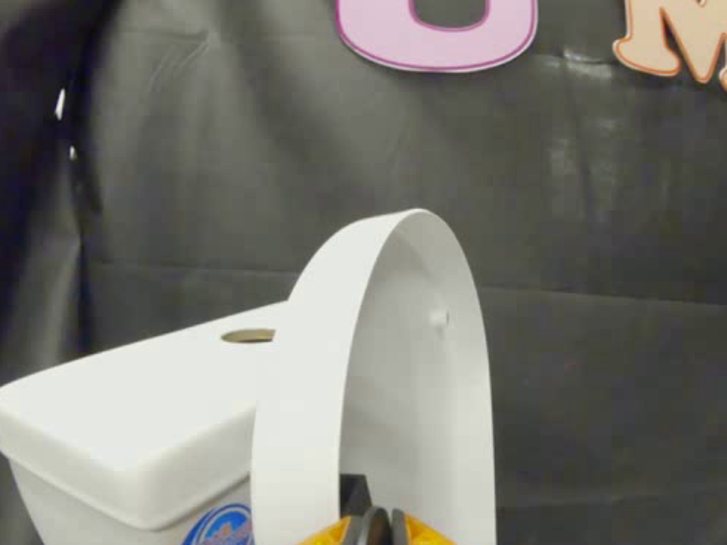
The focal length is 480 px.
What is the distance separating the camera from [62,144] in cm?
48.7

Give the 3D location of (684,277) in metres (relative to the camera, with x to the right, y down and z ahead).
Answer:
(0.450, -0.007, 0.578)

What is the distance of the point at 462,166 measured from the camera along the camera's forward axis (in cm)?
58.4

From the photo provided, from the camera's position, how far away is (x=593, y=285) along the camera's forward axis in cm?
58.7

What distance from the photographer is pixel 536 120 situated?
0.570 m

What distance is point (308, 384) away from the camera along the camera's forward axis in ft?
0.434

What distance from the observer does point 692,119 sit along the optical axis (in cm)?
54.5

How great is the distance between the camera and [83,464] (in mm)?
140

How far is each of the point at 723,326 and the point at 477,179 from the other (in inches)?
17.72

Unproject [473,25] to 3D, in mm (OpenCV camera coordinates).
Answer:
(136, -379, 552)

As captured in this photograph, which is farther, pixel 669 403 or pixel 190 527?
pixel 669 403

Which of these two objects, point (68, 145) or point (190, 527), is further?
point (68, 145)

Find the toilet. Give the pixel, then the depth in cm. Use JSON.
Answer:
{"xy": [136, 480], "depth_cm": 13.3}

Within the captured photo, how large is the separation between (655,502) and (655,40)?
81.0 centimetres

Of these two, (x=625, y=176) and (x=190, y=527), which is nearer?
(x=190, y=527)

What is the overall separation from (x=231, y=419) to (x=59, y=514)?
0.106m

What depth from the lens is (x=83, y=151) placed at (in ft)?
1.726

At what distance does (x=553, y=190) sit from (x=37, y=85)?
625 millimetres

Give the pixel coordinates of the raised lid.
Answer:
(390, 378)
